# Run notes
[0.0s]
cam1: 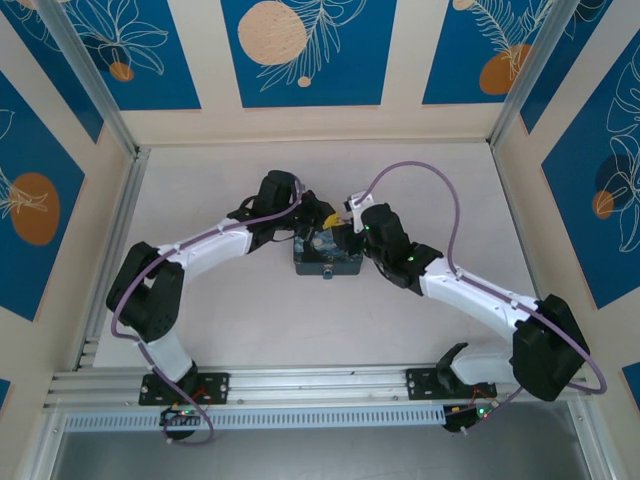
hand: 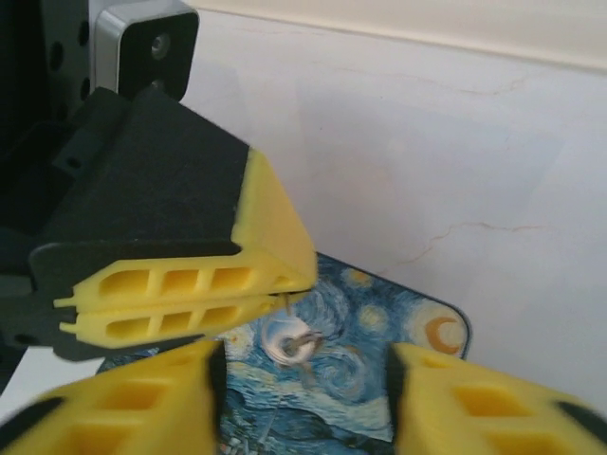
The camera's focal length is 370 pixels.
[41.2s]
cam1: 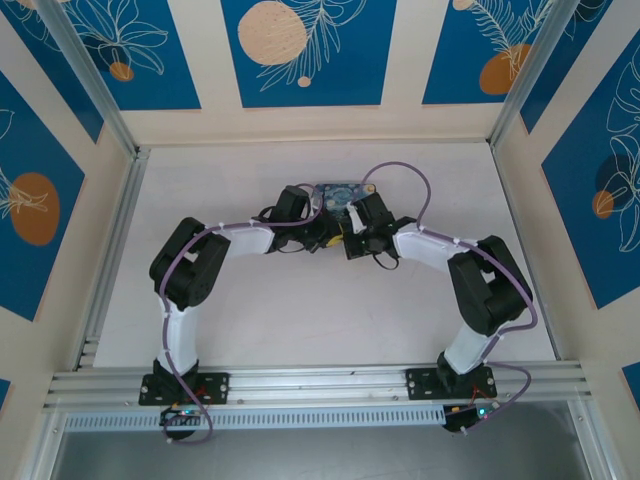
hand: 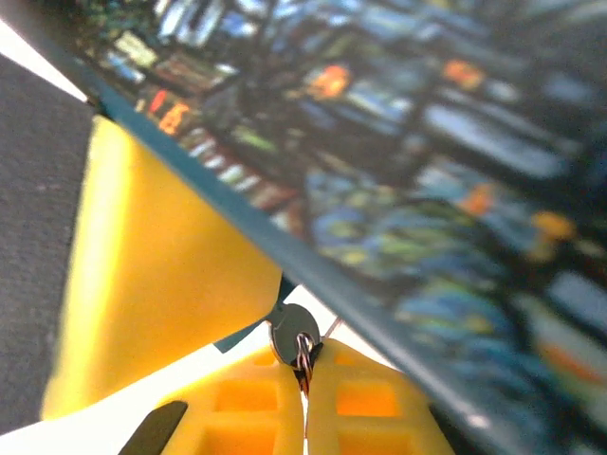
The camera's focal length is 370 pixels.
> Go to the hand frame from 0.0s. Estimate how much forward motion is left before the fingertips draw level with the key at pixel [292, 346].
0.080 m
